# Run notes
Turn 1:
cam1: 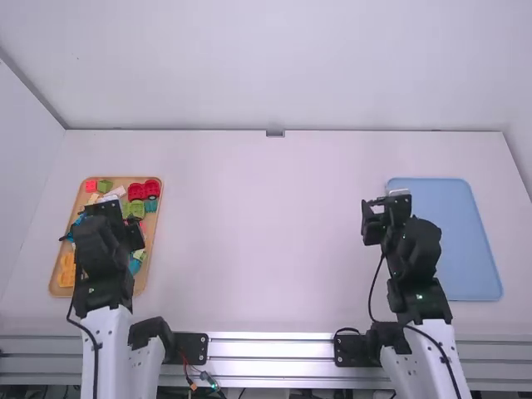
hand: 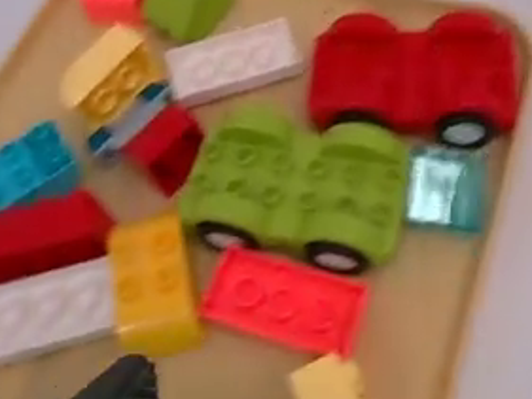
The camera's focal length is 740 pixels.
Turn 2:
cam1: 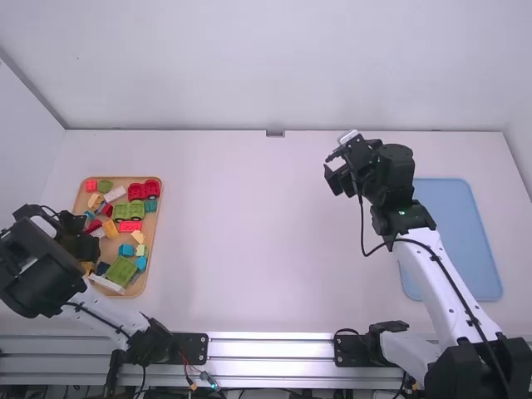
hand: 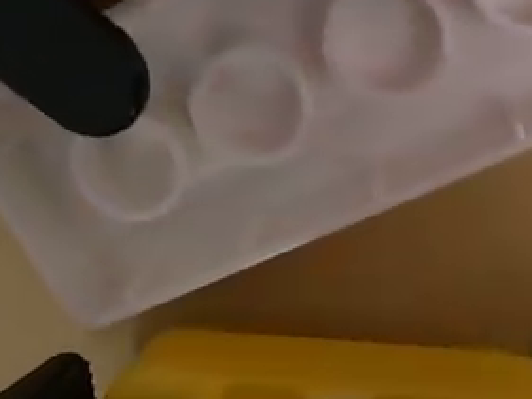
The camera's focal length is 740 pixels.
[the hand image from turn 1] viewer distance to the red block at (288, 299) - 308 mm
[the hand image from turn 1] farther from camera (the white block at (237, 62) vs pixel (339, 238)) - the white block at (237, 62)
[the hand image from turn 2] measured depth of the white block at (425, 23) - 71 mm
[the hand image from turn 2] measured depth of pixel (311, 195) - 82 mm
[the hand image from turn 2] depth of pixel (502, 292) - 95 mm
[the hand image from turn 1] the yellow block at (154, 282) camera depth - 315 mm
